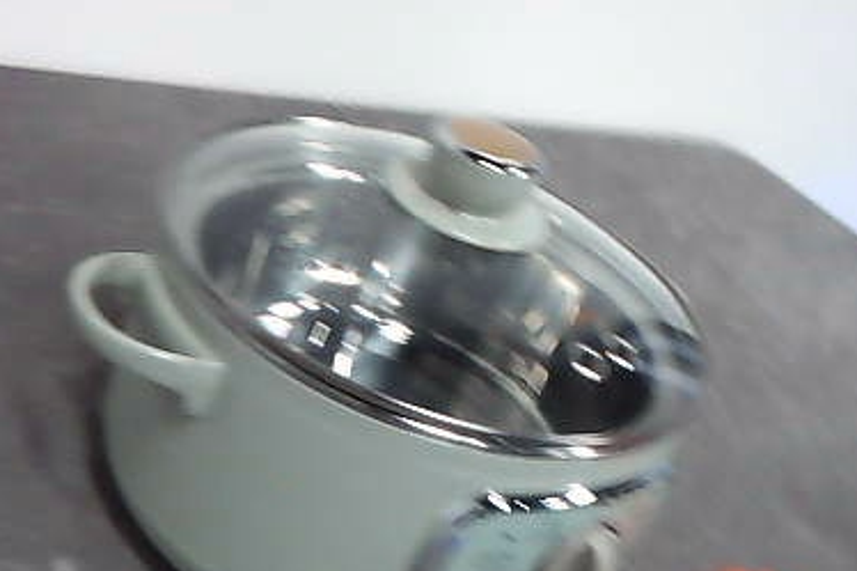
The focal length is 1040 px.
Estimate the camera's range to the lid.
a. 459 millimetres b. 915 millimetres
a.

How long is it, the lid?
a. 345 millimetres b. 240 millimetres c. 496 millimetres d. 713 millimetres
b.

